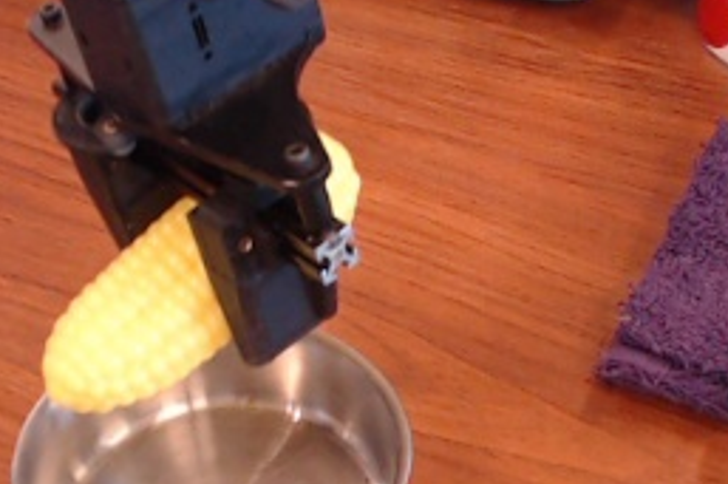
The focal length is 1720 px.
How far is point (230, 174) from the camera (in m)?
0.36
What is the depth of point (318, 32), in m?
0.38
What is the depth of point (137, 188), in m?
0.41
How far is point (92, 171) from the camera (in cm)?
40.3
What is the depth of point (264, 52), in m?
0.37
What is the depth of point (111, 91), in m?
0.37
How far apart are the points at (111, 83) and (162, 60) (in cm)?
2.1
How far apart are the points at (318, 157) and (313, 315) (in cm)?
6.6
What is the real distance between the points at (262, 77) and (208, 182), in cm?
2.7
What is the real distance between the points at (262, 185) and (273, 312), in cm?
4.2
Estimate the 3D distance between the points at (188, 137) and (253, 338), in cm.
5.4
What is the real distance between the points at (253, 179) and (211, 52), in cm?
2.8
